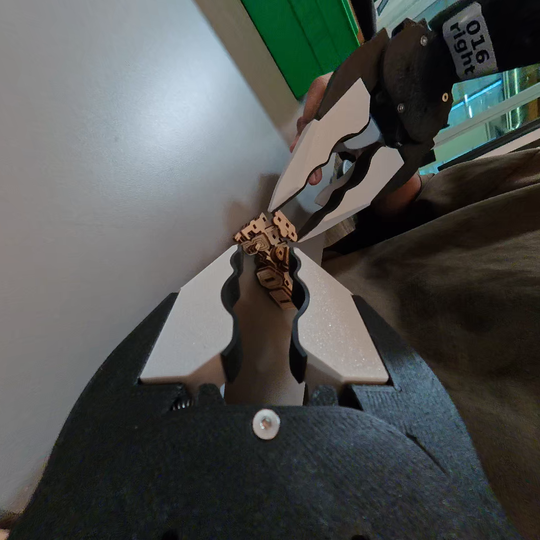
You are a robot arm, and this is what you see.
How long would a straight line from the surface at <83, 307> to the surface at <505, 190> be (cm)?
42.1

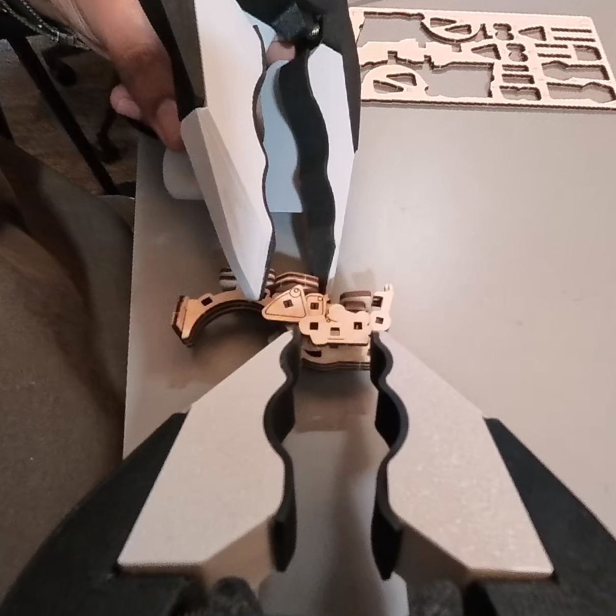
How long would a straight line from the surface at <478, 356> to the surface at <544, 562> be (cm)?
12.8

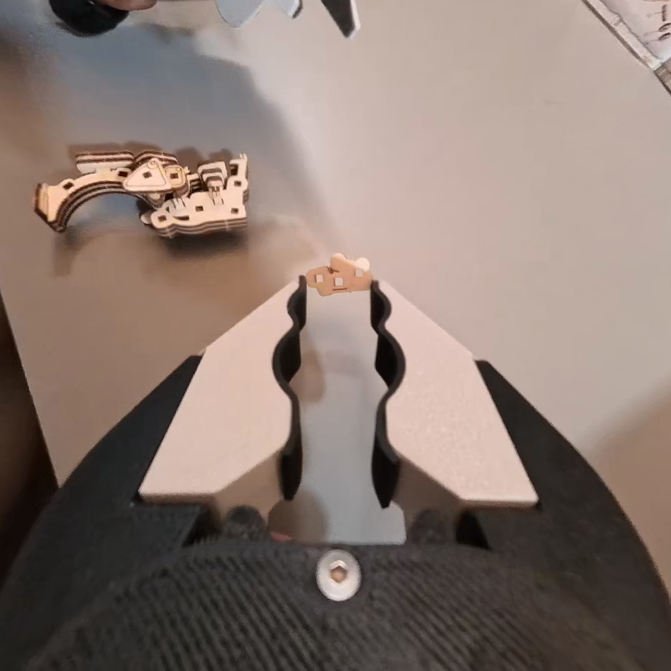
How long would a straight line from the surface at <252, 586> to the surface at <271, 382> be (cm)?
4.2

